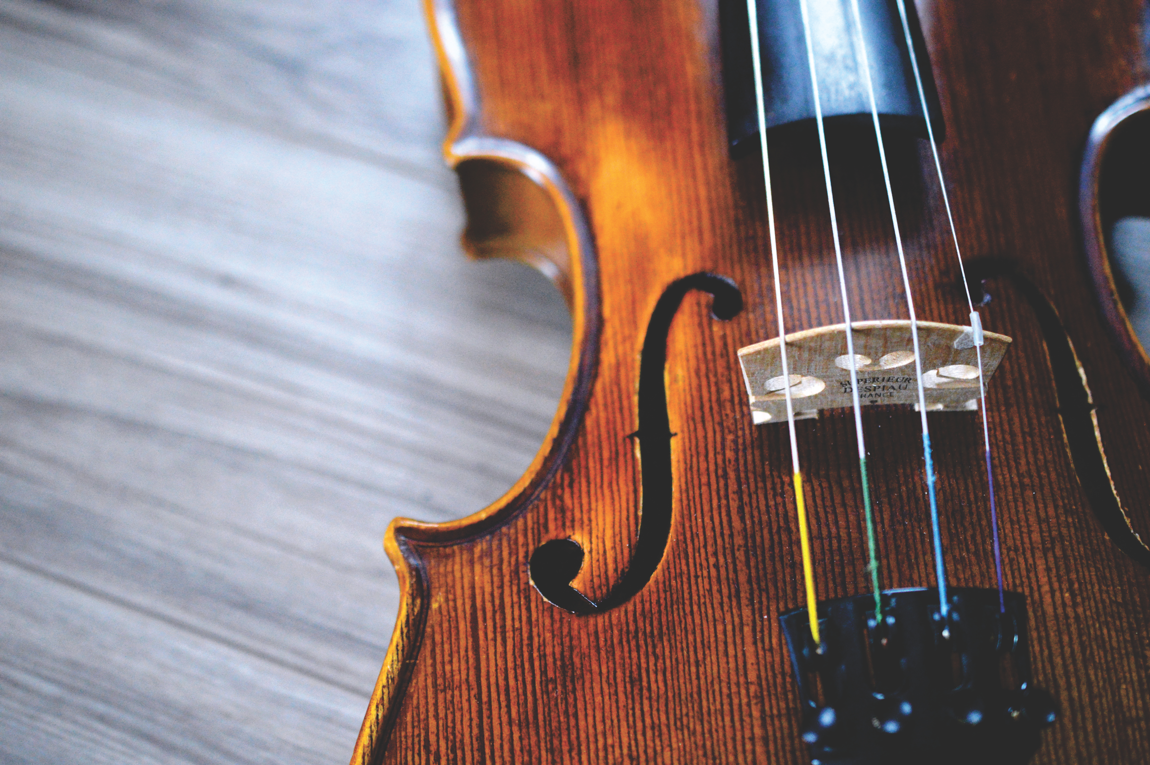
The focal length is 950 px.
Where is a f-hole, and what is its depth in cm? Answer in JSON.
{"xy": [652, 469], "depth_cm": 16.4}
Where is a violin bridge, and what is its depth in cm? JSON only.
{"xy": [872, 368], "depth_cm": 15.7}
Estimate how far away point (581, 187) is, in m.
0.192
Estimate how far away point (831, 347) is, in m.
0.152
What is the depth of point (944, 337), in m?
0.153
